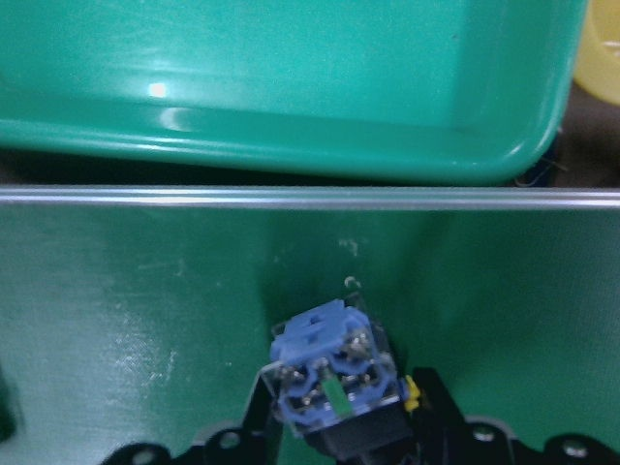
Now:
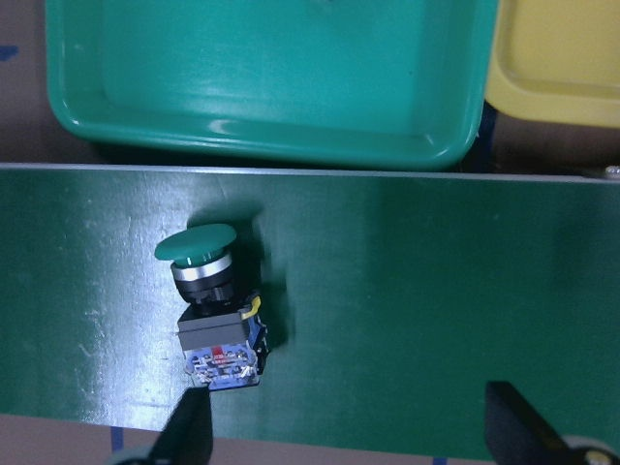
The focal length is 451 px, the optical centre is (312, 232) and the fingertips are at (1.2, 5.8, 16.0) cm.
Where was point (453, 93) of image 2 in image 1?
[523, 69]
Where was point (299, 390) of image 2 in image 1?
out of view
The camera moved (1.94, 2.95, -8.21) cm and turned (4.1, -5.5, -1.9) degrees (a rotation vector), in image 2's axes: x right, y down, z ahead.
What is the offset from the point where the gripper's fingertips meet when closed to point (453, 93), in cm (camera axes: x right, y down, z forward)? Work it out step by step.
Same point in image 1: (523, 69)
Lens distortion: small
With the camera's turn undone = (523, 69) rotated by (-4.1, 5.5, 1.9) degrees = (578, 105)
Shift in x = 578 − 453 = 125 px
Pixels from centre = 578 − 312 = 266 px
Depth = (focal length × move right − pixels from centre × move ahead) ÷ shift = (451 × 1.94 − 266 × (-8.21)) ÷ 125 = (874.94 − (-2183.86)) ÷ 125 = 3058.8 ÷ 125 = 24.5 cm
Right of the camera = (x − centre x) × depth ÷ focal length = (453 − 312) × 24.5 ÷ 451 = 7.7 cm
Down from the camera = (y − centre y) × depth ÷ focal length = (93 − 232) × 24.5 ÷ 451 = -7.6 cm
From the fingertips = (right, down, depth) − fingertips = (7.7, -7.6, 24.5) − (1.2, 5.8, 16.0) = (6.5, -13.4, 8.5) cm
Between the fingers? no
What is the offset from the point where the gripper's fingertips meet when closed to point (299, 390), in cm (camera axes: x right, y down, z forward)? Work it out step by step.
Same point in image 1: out of view, so can't triangulate
Depth ≈ 24.0 cm
Right of the camera = (x − centre x) × depth ÷ focal length = (299 − 312) × 24.0 ÷ 451 = -0.7 cm
Down from the camera = (y − centre y) × depth ÷ focal length = (390 − 232) × 24.0 ÷ 451 = 8.4 cm
From the fingertips = (right, down, depth) − fingertips = (-0.7, 8.4, 24.0) − (1.2, 5.8, 16.0) = (-1.9, 2.6, 8.0) cm
Between the fingers? no
